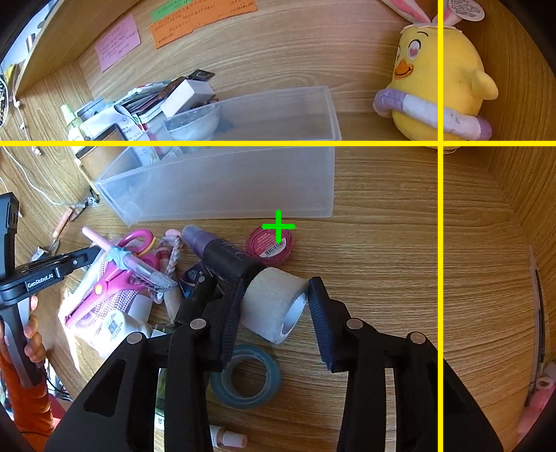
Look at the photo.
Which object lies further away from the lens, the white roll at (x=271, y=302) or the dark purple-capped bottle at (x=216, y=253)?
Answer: The dark purple-capped bottle lies farther out.
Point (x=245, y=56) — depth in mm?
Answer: Close to 270mm.
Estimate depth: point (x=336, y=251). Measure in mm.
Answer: About 154mm.
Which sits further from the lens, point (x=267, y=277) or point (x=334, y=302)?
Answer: The more distant is point (x=267, y=277).
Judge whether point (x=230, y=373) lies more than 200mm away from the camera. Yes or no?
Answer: No.
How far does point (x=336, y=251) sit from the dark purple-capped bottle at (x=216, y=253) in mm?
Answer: About 87mm.
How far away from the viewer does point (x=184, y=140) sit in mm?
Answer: Around 307mm.
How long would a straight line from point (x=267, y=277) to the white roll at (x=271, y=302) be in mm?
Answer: Looks like 17mm.
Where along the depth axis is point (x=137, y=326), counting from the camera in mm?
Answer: 102mm or so.
